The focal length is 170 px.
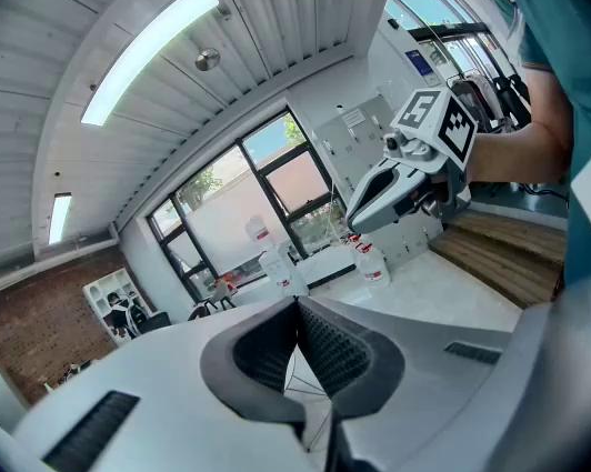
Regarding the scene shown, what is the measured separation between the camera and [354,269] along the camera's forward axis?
264.2 centimetres

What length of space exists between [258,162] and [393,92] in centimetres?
234.4

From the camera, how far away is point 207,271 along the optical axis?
3.486m

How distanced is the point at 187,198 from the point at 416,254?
4126 millimetres

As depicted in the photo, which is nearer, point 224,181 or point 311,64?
point 311,64

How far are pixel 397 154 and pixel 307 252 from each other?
290.5 cm

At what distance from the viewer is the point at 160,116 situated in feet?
4.703

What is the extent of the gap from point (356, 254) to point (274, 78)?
2806 millimetres

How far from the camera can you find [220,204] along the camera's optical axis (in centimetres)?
301.6

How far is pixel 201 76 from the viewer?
1.245 metres

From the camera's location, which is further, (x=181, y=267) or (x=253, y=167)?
(x=181, y=267)

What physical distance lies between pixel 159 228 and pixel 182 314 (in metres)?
2.143

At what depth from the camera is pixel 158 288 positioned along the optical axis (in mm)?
3372

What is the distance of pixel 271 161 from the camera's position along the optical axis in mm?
2689

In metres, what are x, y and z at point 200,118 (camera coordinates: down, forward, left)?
(-1.744, 1.963, 1.452)

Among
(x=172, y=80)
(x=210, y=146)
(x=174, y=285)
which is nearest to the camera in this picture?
(x=172, y=80)

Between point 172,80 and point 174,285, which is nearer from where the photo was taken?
point 172,80

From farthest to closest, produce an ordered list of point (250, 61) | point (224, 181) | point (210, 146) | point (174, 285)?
point (174, 285) > point (224, 181) > point (210, 146) > point (250, 61)

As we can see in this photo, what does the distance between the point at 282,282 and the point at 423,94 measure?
2270 mm

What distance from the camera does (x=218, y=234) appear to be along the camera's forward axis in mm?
3190

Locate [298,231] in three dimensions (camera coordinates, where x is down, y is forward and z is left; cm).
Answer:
(-7.8, 298.1, -4.9)

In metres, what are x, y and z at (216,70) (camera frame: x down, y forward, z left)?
(-1.880, 1.279, 0.932)

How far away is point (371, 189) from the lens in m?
0.200
